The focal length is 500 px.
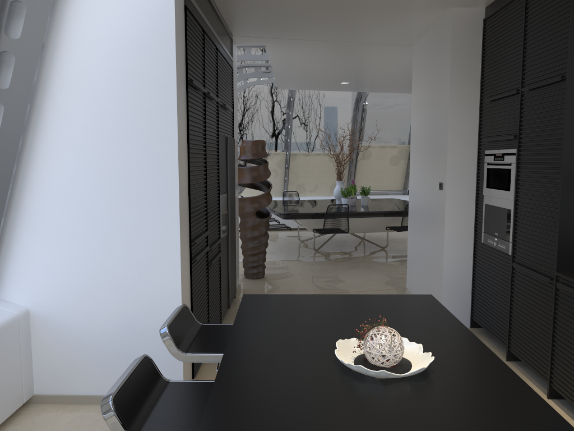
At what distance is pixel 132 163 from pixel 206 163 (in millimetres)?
900

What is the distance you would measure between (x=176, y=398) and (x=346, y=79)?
7.27m

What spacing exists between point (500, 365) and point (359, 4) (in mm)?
3459

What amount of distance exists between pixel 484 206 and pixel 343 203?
171 inches

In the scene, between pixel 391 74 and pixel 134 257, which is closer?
pixel 134 257

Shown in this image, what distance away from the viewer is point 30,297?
3157 mm

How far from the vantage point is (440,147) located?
4.73 m

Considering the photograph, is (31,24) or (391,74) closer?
(31,24)

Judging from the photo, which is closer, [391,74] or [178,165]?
[178,165]

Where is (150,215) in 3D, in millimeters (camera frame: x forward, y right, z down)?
(3077, -845, -2)

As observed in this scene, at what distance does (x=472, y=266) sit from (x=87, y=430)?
3456mm

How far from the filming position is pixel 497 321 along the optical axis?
13.5 ft

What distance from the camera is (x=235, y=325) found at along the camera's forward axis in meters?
2.16

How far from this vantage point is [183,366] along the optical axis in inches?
126

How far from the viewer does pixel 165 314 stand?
315 centimetres

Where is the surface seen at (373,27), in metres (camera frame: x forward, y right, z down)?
(5.02, 0.87, -1.90)

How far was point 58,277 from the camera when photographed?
3.14 metres

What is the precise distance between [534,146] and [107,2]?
2961 millimetres

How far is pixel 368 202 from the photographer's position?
9.49 metres

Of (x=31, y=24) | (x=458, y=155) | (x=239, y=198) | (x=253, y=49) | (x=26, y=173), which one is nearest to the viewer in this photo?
(x=31, y=24)

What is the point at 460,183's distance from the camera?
14.9ft

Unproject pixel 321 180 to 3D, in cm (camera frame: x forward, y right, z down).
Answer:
(1157, 80, -80)

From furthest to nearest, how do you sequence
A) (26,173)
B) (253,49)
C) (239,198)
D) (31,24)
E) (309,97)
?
(309,97) > (253,49) > (239,198) > (26,173) > (31,24)
